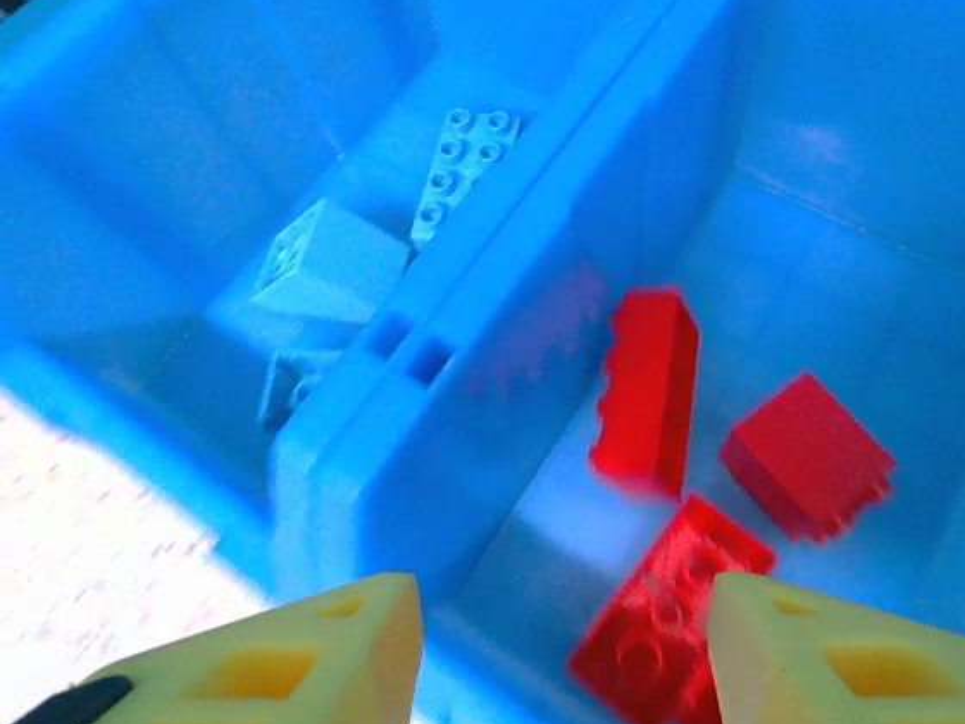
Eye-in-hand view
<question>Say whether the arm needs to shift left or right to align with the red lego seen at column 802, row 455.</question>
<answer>It's right for the red lego seen at column 802, row 455.</answer>
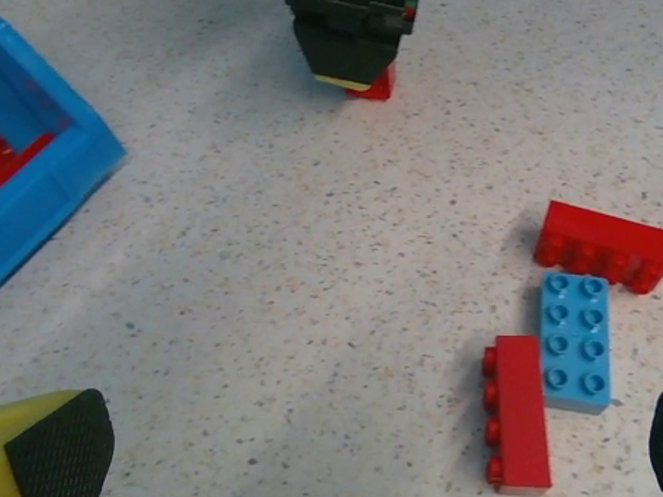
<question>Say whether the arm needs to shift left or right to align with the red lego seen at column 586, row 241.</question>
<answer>It's right for the red lego seen at column 586, row 241.</answer>
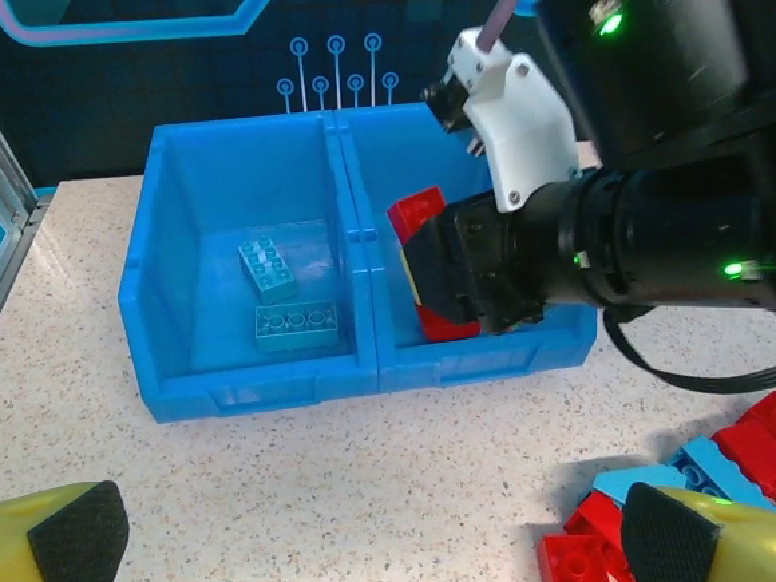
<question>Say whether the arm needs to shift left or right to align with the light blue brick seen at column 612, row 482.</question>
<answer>It's right for the light blue brick seen at column 612, row 482.</answer>
